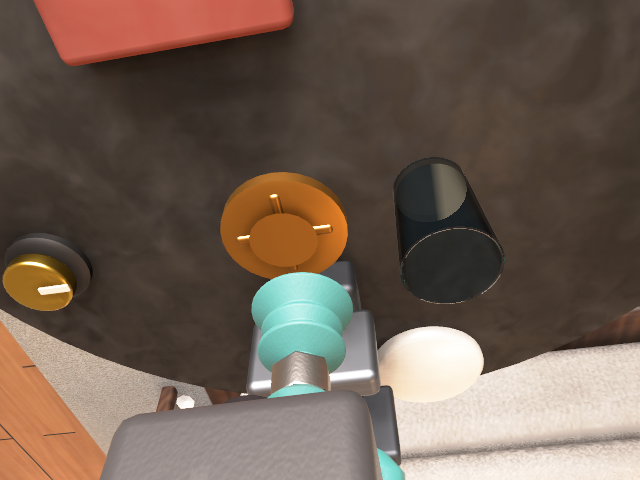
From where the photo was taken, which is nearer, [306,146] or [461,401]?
[306,146]

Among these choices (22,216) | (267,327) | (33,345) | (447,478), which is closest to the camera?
(267,327)

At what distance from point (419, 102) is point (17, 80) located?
0.296 metres

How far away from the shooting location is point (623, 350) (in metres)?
1.401

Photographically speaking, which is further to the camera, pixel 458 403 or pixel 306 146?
pixel 458 403

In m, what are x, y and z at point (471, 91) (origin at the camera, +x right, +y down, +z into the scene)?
(0.112, -0.110, 0.403)

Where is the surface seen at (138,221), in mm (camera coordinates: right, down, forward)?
(-159, -16, 478)

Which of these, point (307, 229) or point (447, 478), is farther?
point (447, 478)

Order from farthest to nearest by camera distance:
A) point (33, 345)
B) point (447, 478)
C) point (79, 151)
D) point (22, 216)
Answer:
point (33, 345) > point (447, 478) > point (22, 216) > point (79, 151)

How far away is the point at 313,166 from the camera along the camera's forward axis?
0.443m

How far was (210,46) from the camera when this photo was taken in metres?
0.382

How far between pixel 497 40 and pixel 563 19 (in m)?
0.044

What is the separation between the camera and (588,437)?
1279 millimetres

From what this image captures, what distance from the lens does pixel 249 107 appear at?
1.349 ft

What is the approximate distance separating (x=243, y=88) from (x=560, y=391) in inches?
48.66

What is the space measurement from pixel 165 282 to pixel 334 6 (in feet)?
0.981

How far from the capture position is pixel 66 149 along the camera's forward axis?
1.422ft

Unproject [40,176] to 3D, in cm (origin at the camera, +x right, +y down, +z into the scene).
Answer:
(-23.1, -5.2, 44.9)

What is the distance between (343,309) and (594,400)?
1.391 m

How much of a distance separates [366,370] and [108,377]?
1.698 m

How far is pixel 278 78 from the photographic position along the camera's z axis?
1.302 ft

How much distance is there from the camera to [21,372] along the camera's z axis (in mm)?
1894

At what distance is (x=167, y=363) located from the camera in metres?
0.601
